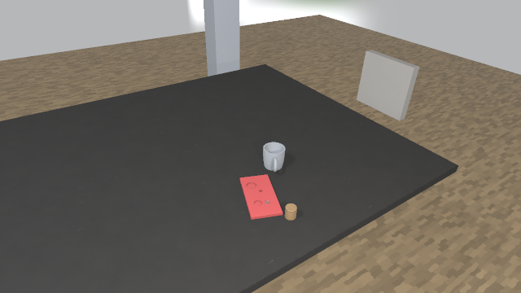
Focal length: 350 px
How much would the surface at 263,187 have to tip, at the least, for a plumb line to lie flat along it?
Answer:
roughly 88°
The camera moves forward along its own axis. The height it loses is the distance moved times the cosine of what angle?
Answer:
roughly 57°
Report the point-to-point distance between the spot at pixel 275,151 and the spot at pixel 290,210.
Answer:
roughly 28.5 centimetres
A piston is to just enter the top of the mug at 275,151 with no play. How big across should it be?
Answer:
roughly 6.2 centimetres
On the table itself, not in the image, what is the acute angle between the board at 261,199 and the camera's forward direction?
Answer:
roughly 14°
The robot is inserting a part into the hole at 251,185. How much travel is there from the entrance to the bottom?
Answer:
roughly 0.6 centimetres
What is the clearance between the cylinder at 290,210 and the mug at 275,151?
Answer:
roughly 15.7 centimetres
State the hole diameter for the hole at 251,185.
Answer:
roughly 3.2 centimetres
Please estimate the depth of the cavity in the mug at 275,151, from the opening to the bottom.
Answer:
roughly 6.4 centimetres
